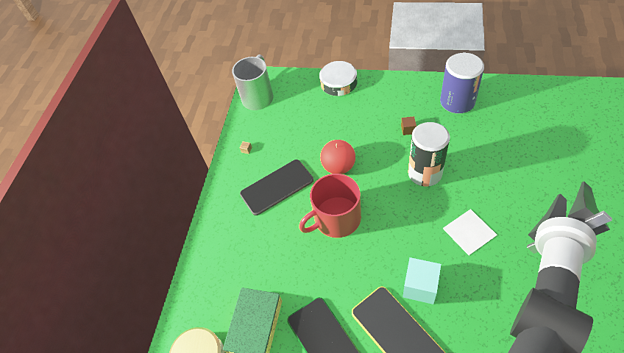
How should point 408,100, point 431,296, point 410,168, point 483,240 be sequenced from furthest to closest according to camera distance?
point 408,100, point 410,168, point 483,240, point 431,296

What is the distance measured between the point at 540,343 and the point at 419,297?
30.8 centimetres

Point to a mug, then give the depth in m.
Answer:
(255, 88), 1.043 m

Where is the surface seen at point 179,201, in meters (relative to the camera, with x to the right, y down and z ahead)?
(-0.393, 0.076, 1.435)

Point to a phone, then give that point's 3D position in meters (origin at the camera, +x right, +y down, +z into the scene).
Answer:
(276, 187), at (-0.071, 0.021, 0.963)

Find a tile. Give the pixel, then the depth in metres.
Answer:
(469, 232), 0.871 metres

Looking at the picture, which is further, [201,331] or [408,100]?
[408,100]

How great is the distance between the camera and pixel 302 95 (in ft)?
3.634

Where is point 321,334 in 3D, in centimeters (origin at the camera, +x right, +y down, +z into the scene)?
(1.6, 26.0, 78.9)

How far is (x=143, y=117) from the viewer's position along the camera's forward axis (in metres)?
1.197

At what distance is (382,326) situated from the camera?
2.579 ft

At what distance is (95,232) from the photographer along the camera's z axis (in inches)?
40.87

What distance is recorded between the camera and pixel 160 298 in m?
1.358

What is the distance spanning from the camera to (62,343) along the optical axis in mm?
959

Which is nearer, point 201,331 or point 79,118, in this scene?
point 201,331

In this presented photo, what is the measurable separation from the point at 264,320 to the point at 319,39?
2.026 meters

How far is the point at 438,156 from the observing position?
853 millimetres

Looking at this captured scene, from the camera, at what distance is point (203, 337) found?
781 millimetres

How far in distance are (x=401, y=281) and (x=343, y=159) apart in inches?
9.87

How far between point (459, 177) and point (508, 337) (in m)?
0.310
